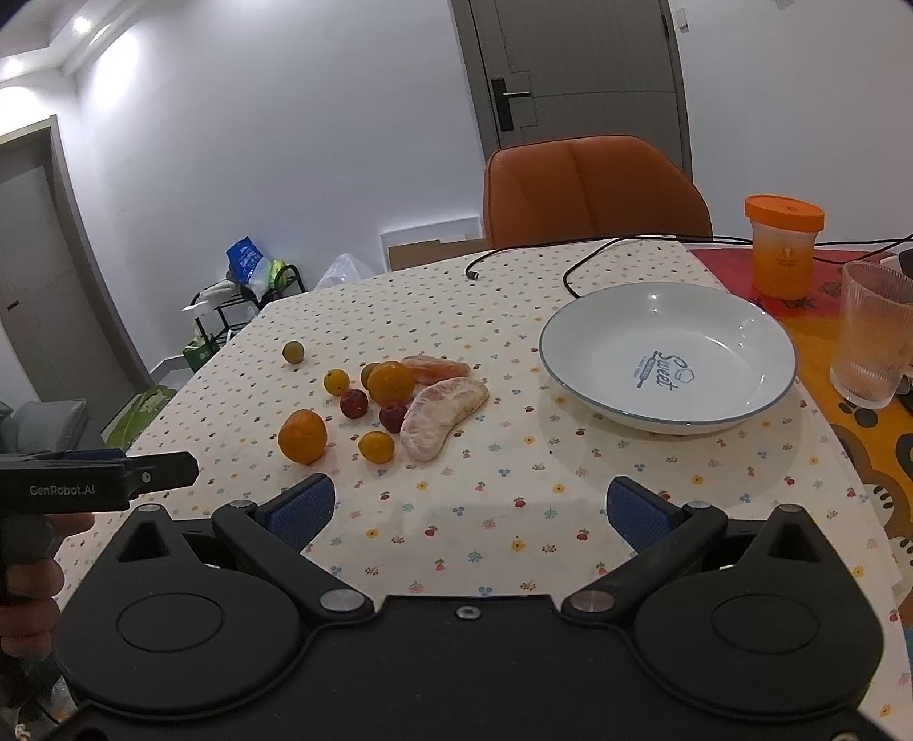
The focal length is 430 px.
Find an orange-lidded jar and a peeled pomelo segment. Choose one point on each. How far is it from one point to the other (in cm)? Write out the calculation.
Orange-lidded jar: at (787, 227), depth ≈ 33.6 cm
Peeled pomelo segment: at (451, 399), depth ≈ 32.9 cm
Difference in the image plane ≈ 39.1 cm
Depth difference = 33.6 - 32.9 = 0.7 cm
Straight-line distance = √(difference in the image plane² + depth difference²) = √(39.1² + 0.7²) = 39.1 cm
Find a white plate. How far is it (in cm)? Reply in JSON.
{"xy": [673, 358], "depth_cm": 32.9}
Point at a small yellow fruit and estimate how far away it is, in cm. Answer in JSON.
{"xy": [375, 446], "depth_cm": 29.7}
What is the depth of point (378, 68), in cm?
140.5
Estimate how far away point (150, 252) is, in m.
1.94
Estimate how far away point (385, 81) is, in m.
1.44
